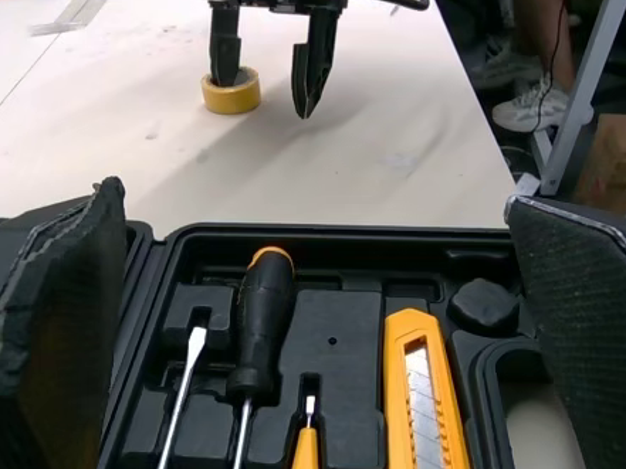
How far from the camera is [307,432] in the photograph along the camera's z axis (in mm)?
202

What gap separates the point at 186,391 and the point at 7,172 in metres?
0.25

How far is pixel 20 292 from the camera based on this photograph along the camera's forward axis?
59mm

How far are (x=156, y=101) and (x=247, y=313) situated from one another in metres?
0.27

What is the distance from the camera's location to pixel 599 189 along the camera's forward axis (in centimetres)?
123.5

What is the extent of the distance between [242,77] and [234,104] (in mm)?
27

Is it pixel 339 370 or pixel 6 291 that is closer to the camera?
pixel 6 291

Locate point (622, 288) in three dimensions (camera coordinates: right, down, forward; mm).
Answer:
(38, 7, 70)

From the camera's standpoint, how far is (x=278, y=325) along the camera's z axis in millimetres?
236

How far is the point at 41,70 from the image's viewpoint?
0.51m

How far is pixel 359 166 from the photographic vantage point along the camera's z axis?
0.37 meters

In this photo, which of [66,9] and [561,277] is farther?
[66,9]

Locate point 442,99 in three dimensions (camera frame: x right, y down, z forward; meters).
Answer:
(0.098, -0.103, 0.437)

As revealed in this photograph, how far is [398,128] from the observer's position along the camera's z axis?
1.325ft

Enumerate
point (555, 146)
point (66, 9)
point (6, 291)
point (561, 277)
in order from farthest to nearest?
point (555, 146)
point (66, 9)
point (561, 277)
point (6, 291)

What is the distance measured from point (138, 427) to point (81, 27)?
0.54 metres

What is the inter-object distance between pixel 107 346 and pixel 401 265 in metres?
0.20

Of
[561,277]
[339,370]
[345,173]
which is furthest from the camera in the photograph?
[345,173]

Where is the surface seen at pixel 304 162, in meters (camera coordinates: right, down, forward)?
(-0.006, -0.048, 0.372)

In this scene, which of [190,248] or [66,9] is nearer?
[190,248]

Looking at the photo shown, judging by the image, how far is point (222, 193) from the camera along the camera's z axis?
346 mm

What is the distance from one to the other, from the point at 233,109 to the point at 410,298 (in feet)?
0.77

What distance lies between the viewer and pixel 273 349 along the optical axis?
0.23 metres
